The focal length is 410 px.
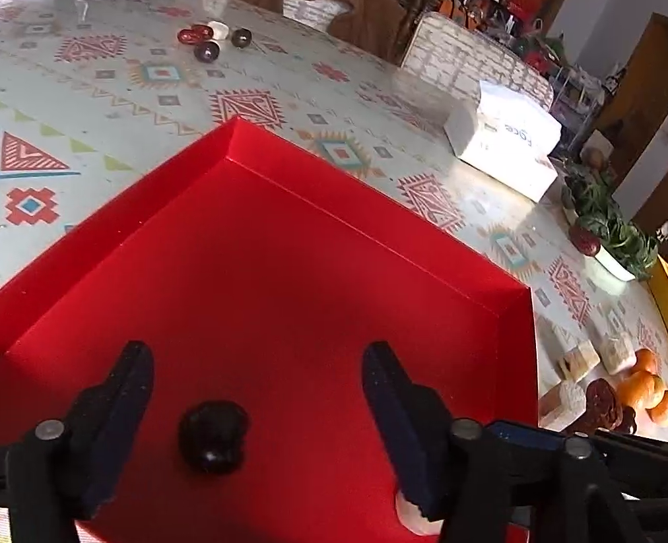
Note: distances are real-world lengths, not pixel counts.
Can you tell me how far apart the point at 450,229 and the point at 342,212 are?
0.123 metres

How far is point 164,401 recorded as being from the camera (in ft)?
0.480

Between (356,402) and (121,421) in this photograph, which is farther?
(356,402)

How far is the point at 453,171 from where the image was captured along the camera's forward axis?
431 mm

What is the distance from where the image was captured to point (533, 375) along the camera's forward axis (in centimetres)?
21.1

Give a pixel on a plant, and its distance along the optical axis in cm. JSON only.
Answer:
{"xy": [607, 220], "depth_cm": 47.8}

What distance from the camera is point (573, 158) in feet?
11.109

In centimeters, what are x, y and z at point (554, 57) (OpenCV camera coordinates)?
(169.4, -147.8, 235.8)

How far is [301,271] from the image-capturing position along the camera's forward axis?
22.7 cm

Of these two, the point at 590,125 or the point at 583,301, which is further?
the point at 590,125

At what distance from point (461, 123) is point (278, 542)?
1.569 ft

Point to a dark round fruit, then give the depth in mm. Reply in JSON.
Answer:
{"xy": [214, 435], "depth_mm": 128}

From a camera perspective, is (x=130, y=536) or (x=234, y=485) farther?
(x=234, y=485)

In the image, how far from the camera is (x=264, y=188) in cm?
26.1

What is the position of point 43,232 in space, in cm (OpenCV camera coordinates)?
(-14.7, -1.8, 16.9)

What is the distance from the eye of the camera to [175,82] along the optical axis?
1.054ft

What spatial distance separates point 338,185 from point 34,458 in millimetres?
226

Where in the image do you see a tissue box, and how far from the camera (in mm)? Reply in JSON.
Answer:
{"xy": [505, 140], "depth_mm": 437}

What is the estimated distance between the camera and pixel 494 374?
0.795 feet

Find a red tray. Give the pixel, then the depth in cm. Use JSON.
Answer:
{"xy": [261, 206], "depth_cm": 24.8}

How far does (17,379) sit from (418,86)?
68.4 centimetres
